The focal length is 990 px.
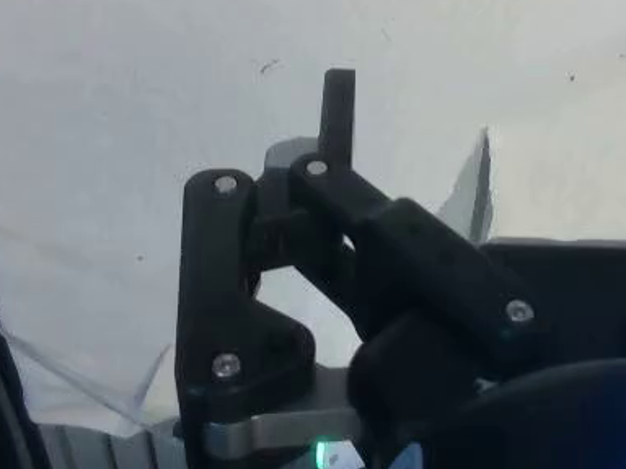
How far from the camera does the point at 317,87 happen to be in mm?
651

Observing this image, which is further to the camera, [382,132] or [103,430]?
[103,430]

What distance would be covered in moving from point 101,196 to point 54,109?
0.080 meters

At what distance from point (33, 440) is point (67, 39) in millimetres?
483

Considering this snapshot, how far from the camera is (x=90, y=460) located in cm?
100.6

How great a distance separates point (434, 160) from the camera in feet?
2.256

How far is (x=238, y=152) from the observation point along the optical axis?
0.697 metres

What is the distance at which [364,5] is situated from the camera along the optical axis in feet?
1.986

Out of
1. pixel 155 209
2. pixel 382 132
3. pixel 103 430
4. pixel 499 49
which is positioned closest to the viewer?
pixel 499 49

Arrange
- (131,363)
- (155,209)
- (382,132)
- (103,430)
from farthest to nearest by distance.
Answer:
1. (103,430)
2. (131,363)
3. (155,209)
4. (382,132)

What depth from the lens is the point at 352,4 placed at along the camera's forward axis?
0.605m

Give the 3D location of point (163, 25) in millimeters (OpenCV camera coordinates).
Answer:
(-92, -130, 628)

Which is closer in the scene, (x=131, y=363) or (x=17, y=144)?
(x=17, y=144)

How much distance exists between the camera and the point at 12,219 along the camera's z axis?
0.762m

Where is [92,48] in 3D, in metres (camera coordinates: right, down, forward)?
(-0.139, -0.118, 0.645)

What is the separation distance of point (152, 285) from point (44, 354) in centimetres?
14.1

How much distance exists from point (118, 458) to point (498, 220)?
48.7 centimetres

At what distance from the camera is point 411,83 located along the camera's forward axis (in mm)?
644

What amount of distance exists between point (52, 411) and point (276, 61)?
45.8 centimetres

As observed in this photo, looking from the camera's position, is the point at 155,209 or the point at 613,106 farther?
the point at 155,209

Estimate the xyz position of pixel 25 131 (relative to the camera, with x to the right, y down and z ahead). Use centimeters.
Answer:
(-19.5, -7.1, 70.0)

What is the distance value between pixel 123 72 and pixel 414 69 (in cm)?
18.9

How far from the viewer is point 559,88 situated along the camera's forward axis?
63.7 centimetres
